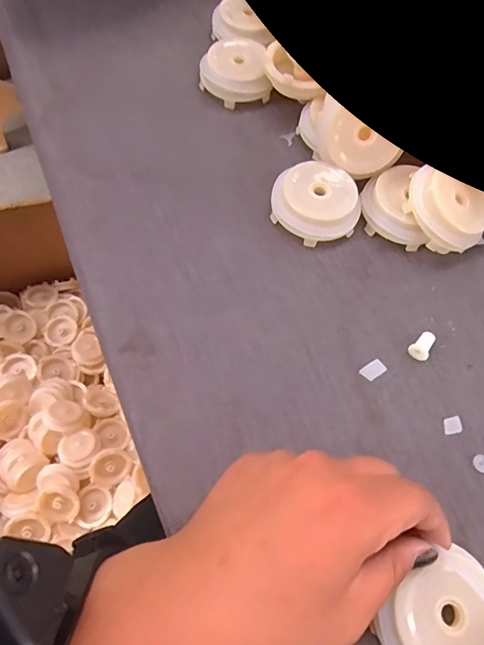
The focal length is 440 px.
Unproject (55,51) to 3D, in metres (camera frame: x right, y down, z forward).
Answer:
(-0.146, -0.211, 0.341)

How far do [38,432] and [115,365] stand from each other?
47.7cm

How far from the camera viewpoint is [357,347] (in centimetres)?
25.5

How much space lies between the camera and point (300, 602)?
0.474 feet

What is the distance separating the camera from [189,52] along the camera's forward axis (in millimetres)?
356

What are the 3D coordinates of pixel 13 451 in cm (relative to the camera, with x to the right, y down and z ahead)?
(-33.4, 18.8, 63.8)

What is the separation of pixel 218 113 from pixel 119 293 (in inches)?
6.42

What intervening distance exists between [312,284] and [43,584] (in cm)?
20.1

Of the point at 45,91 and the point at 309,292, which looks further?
the point at 45,91

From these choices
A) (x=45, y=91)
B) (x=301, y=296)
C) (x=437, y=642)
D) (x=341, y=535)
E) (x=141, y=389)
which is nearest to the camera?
(x=341, y=535)

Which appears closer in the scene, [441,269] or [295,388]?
[295,388]

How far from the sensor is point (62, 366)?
0.75m

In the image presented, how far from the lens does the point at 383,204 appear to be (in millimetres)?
282

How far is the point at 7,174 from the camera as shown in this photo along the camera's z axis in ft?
3.72

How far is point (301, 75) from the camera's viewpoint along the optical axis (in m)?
0.32

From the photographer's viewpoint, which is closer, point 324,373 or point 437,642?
point 437,642

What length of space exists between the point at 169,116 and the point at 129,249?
0.378ft

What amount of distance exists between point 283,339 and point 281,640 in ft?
0.48

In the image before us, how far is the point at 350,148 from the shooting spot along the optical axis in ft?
0.92

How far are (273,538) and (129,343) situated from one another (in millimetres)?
137

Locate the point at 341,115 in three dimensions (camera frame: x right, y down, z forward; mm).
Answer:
(62, -129, 271)

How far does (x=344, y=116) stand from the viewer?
0.889 ft

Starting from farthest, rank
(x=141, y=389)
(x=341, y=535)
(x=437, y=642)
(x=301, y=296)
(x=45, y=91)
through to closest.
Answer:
(x=45, y=91), (x=301, y=296), (x=141, y=389), (x=437, y=642), (x=341, y=535)
